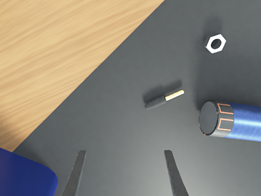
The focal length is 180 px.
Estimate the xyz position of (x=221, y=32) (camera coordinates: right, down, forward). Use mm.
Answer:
(71, -52, 142)

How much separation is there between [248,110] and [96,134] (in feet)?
0.483

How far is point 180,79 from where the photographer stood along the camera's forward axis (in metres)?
0.164

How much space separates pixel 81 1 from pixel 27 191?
7.51 inches

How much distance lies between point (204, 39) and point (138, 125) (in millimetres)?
102

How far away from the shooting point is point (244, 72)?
16.1 centimetres

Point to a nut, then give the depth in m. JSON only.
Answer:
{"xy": [217, 45], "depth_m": 0.145}

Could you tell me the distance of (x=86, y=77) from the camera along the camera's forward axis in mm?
160

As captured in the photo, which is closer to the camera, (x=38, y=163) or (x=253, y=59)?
(x=253, y=59)

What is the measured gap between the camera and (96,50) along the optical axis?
0.148 m

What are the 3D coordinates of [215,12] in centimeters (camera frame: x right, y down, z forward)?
(6.4, -6.4, 13.5)

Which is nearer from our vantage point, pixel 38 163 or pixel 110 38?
pixel 110 38

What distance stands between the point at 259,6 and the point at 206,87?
2.84 inches

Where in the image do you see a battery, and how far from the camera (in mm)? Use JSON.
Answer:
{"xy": [230, 120], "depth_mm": 151}

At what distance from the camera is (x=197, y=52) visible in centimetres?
15.0

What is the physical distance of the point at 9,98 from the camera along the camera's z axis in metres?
0.169

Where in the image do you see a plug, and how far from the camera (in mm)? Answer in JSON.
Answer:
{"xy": [162, 100], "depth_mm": 167}

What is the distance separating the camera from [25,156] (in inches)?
8.27

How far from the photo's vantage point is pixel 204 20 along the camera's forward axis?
0.138 meters

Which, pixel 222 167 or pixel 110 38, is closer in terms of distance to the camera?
pixel 110 38
